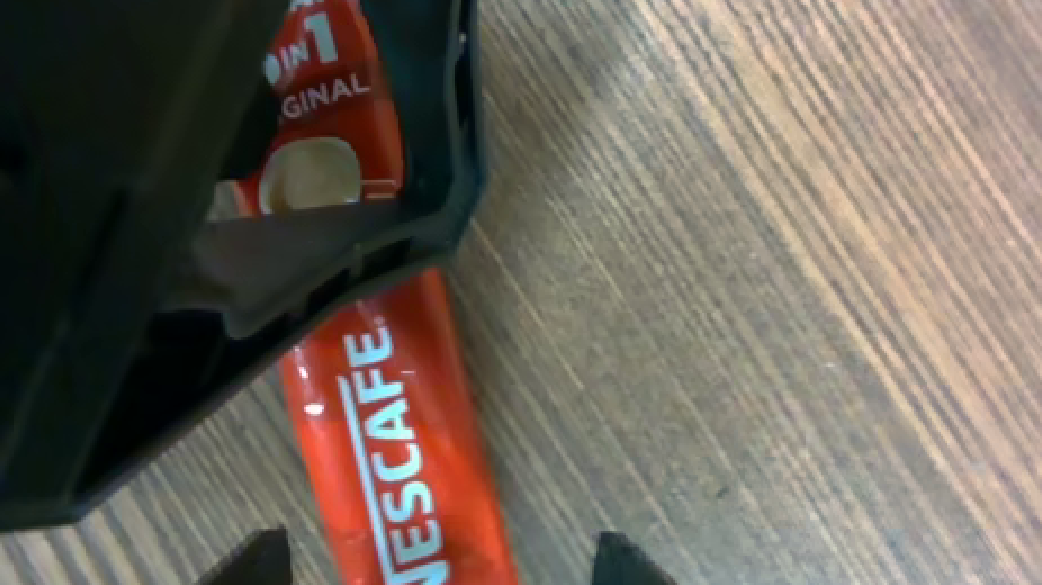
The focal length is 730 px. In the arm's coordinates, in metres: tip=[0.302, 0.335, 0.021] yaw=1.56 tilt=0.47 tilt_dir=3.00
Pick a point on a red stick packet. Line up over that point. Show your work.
Red stick packet: at (372, 374)
Spot straight below the gripper: (428, 503)
Offset right in the picture ~ -0.009 m
Offset up in the picture ~ 0.021 m
Picture right, in the arm's axes = (cos(yaw), sin(yaw)) = (cos(1.56), sin(1.56)) = (0.011, 1.000)
Picture up, in the arm's axes = (-sin(yaw), cos(yaw)) = (-1.000, 0.011)
Move = offset right * picture right + offset up * picture up = -0.009 * (0.011, 1.000) + 0.021 * (-1.000, 0.011) = (-0.021, -0.009) m
New position = tip + move = (0.302, 0.335) + (-0.021, -0.009) = (0.281, 0.326) m
Distance to move = sqrt((-0.021)**2 + (-0.009)**2) = 0.023 m
Lined up to begin with (within 0.02 m)? 0.023 >= 0.02, so no
